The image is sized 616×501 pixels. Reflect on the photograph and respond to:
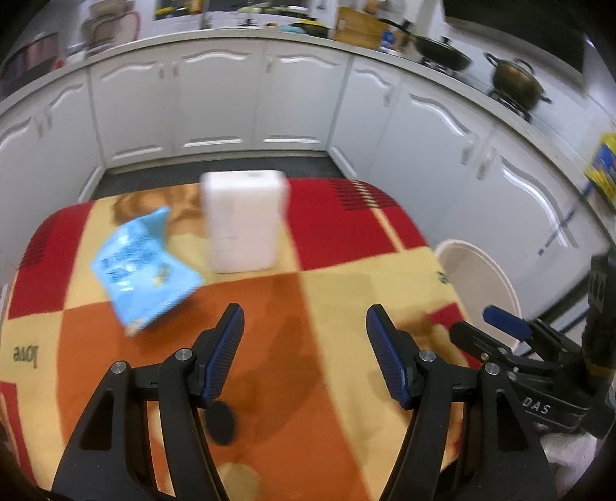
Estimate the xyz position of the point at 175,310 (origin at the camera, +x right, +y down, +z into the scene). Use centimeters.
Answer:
(-10.9, 4.9, 17.4)

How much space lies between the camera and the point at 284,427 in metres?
0.13

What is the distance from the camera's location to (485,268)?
42.7 centimetres

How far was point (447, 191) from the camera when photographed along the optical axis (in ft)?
2.10

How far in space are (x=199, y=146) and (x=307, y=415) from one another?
133.0cm

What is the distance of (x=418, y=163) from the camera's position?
2.409 ft

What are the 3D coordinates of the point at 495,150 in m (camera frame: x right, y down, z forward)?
(0.512, -0.273, 0.437)

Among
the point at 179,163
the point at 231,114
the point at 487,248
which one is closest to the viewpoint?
the point at 487,248

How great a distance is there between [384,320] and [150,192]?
306mm

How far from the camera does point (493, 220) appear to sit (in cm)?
49.3

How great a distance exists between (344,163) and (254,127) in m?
0.53

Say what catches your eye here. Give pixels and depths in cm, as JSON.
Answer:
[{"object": "white block", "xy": [245, 224], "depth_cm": 16.7}, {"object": "patterned blanket", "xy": [347, 278], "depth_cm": 22.9}, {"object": "flat blue wrapper", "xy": [144, 270], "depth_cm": 15.8}]

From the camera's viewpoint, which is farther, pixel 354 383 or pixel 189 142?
pixel 189 142

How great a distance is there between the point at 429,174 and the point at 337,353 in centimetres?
74.0

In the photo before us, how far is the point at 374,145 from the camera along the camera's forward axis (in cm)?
95.2

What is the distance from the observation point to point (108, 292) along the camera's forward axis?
0.14 meters

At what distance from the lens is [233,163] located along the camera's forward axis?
1221 mm

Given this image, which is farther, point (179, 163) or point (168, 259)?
point (179, 163)
